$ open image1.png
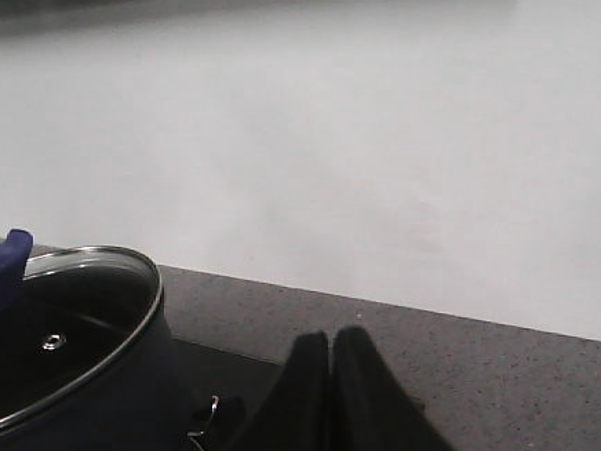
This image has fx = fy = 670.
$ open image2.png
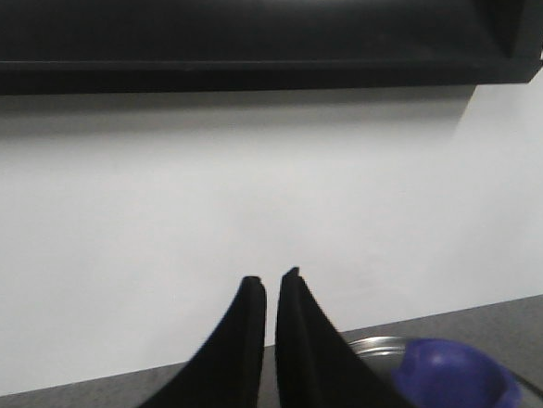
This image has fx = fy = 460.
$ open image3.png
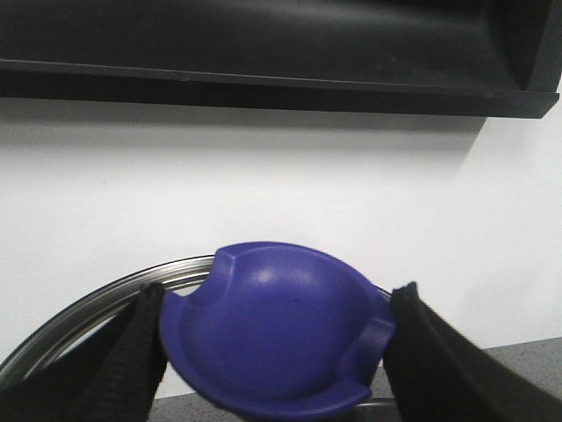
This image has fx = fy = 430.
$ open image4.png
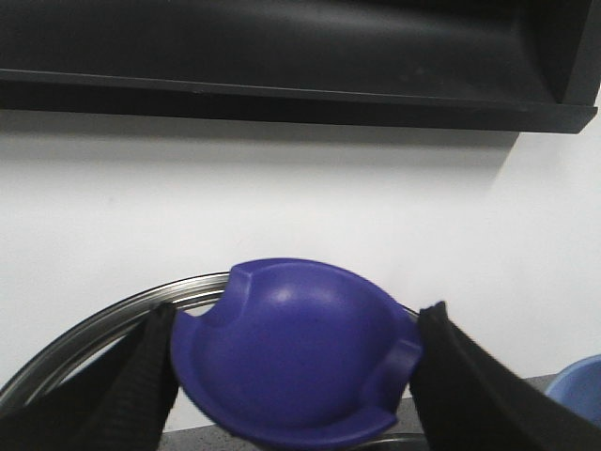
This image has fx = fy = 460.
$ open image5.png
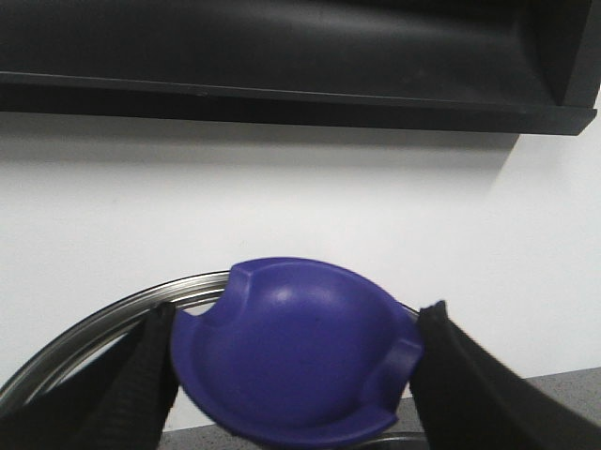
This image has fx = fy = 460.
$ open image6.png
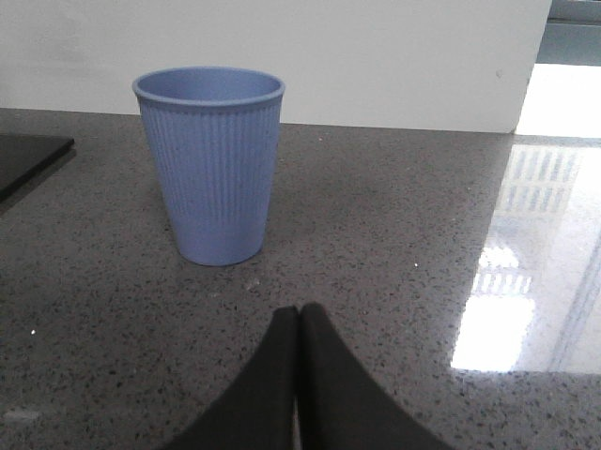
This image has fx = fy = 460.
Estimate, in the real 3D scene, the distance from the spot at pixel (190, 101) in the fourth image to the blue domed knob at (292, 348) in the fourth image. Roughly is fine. 21 cm
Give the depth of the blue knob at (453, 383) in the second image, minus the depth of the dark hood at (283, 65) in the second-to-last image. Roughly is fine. -8 cm
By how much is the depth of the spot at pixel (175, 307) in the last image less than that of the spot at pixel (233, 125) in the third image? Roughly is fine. 12 cm
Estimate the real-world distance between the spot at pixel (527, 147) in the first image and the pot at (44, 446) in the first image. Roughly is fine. 34 cm
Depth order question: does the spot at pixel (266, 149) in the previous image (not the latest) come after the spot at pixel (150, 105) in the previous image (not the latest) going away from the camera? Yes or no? yes
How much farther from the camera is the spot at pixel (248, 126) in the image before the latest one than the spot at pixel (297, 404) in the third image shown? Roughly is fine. 29 cm
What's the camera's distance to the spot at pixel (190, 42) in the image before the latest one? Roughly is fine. 30 cm
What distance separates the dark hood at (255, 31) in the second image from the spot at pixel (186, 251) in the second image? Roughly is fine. 22 cm
